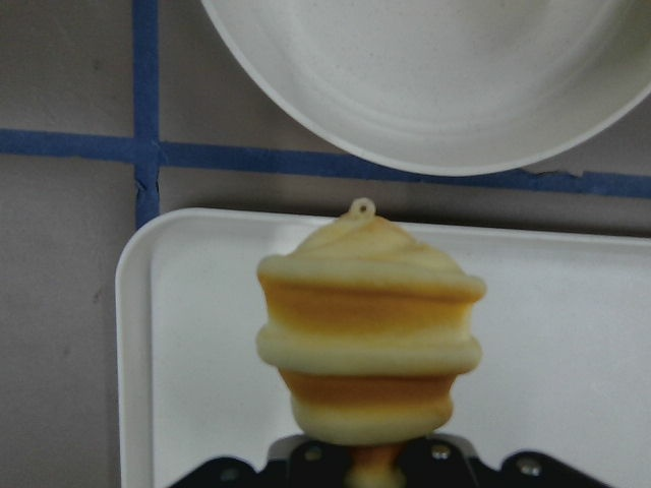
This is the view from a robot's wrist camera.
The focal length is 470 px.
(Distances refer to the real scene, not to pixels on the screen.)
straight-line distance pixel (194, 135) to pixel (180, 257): 5.2 centimeters
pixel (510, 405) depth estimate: 22.6 centimeters
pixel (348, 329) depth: 10.2 centimeters
